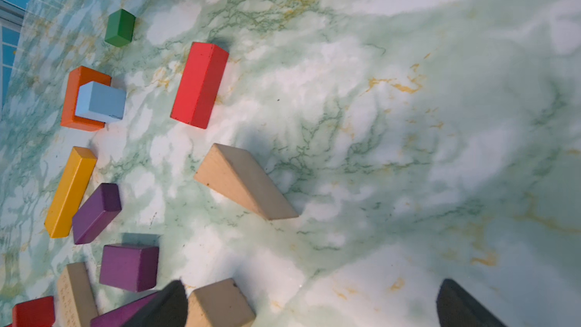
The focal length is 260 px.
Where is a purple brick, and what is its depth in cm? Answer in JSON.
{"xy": [98, 212], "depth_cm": 23.7}
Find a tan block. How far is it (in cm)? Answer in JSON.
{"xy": [75, 289], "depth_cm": 23.8}
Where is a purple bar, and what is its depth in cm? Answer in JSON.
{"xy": [106, 323], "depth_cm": 19.2}
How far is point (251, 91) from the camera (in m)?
0.186
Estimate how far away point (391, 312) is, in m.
0.120
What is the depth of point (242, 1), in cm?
20.9
